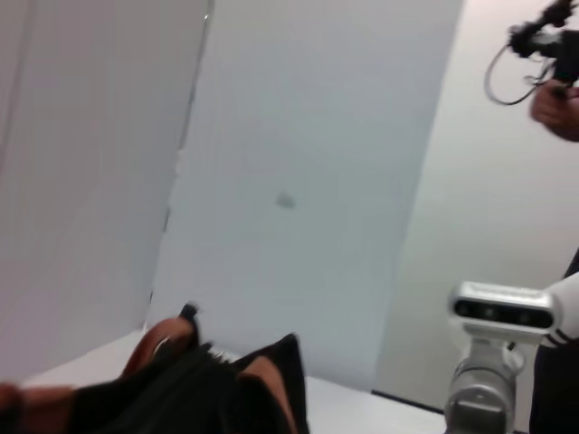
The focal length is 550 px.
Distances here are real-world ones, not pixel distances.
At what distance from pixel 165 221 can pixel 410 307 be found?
1179 mm

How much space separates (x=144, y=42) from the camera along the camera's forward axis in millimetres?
737

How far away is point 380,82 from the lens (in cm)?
86.6

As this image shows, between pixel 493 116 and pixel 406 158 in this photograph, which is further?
pixel 493 116

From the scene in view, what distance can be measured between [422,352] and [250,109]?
1283mm

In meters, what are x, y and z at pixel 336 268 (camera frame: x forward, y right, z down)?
(0.908, 0.087, 0.081)

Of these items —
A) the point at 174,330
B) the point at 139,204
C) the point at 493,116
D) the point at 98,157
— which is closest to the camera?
the point at 174,330

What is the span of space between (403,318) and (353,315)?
1.042 metres

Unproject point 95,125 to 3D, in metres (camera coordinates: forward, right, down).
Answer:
(0.674, -0.228, -0.115)

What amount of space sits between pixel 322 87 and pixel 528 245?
3.985 ft

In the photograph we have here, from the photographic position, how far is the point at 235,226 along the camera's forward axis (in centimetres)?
92.6

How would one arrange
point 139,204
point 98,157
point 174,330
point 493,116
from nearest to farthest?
point 174,330 → point 98,157 → point 139,204 → point 493,116

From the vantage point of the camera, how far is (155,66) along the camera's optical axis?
78.0cm

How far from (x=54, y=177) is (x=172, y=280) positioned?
36.1cm

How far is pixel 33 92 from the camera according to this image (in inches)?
21.96

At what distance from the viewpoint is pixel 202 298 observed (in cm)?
93.6

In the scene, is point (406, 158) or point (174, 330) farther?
point (406, 158)

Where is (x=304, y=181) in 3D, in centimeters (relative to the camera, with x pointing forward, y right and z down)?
(90.3, 3.4, -6.3)

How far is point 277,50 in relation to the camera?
88.1cm

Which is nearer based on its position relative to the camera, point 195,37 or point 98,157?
point 98,157

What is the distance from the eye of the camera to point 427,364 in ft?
6.177

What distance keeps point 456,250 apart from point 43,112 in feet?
5.019

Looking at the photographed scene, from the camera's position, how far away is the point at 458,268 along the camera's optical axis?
72.77 inches
